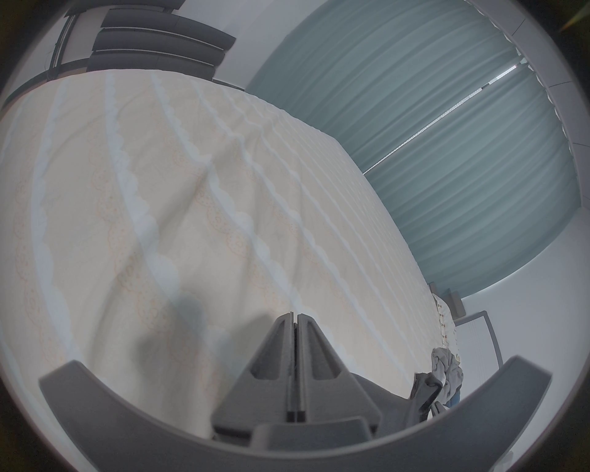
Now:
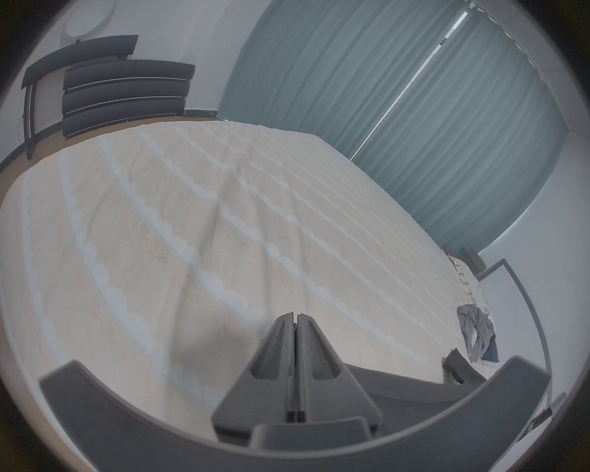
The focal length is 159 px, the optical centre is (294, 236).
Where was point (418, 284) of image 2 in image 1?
[405, 319]
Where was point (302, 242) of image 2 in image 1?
[300, 248]
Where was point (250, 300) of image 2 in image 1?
[213, 312]
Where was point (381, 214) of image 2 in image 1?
[384, 236]
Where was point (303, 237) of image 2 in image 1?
[302, 242]
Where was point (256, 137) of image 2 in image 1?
[277, 119]
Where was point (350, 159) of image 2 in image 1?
[363, 173]
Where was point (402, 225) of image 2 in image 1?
[400, 253]
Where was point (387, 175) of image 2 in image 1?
[395, 200]
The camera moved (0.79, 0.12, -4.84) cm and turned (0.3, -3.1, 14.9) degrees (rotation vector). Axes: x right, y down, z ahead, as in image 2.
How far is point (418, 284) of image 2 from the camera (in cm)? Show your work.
Match in image 1: (405, 319)
Lens distortion: too large to triangulate
Estimated depth ≈ 35.8 cm
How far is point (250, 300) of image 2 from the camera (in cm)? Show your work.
Match in image 1: (213, 312)
Lens distortion: too large to triangulate
Estimated depth ≈ 14.3 cm
